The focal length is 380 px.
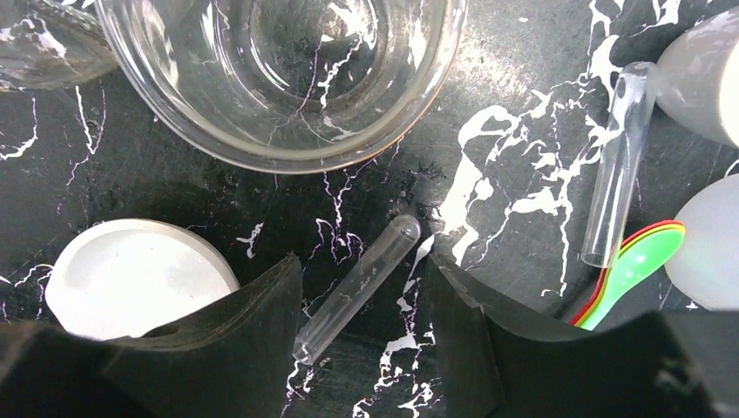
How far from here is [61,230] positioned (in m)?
0.142

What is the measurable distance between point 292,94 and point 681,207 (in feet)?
0.529

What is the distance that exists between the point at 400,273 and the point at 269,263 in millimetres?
54

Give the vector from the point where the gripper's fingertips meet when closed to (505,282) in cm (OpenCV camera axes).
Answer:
(6.6, 1.2, 1.3)

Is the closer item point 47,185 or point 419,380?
point 47,185

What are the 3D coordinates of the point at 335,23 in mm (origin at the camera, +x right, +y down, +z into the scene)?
(-11, -62, 122)

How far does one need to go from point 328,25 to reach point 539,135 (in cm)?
8.5

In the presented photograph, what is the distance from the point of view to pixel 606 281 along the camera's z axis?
15.6cm

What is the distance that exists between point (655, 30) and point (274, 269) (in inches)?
6.01

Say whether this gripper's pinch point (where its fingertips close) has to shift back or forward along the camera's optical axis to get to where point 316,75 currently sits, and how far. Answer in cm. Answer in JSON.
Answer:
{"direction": "back", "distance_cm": 2.2}

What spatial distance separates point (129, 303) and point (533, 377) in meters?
0.136

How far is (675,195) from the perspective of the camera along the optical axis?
0.151 metres

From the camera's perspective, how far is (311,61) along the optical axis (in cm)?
12.6

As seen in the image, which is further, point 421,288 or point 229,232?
point 229,232

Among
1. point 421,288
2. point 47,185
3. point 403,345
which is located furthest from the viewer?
point 403,345

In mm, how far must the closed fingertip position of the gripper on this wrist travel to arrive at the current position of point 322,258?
12

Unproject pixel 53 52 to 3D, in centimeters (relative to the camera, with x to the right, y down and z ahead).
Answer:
(-10.2, -5.2, 12.0)

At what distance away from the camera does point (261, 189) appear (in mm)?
141

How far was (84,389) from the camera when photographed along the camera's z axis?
0.103 ft

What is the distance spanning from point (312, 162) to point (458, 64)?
83 mm

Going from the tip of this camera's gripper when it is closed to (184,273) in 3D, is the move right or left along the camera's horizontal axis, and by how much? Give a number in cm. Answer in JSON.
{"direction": "left", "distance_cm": 5.5}

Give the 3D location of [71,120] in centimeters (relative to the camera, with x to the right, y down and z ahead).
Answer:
(-10.2, -3.2, 12.8)

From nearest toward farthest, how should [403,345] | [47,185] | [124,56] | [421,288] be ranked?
1. [124,56]
2. [421,288]
3. [47,185]
4. [403,345]

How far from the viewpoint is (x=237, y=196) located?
0.141 m

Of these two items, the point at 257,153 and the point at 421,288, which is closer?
the point at 257,153

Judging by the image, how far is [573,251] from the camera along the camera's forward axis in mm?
158

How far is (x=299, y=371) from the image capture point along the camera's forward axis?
104 millimetres
